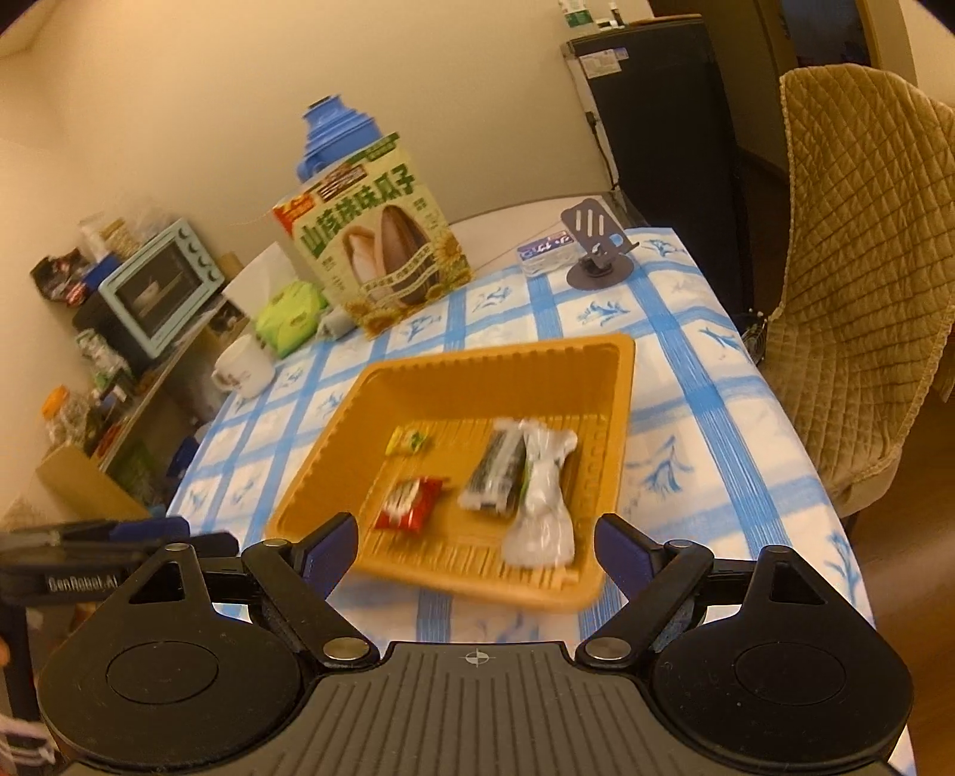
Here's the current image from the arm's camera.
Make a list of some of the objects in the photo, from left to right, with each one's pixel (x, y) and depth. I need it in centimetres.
1. white mug: [244, 368], 66.2 cm
2. green tissue pack: [292, 317], 73.9 cm
3. sunflower seed bag: [381, 248], 57.8 cm
4. red snack packet: [409, 504], 34.5 cm
5. orange plastic basket: [434, 415], 45.0 cm
6. white plastic packet: [494, 483], 33.7 cm
7. white plastic packet: [541, 535], 28.7 cm
8. black mini fridge: [653, 90], 67.3 cm

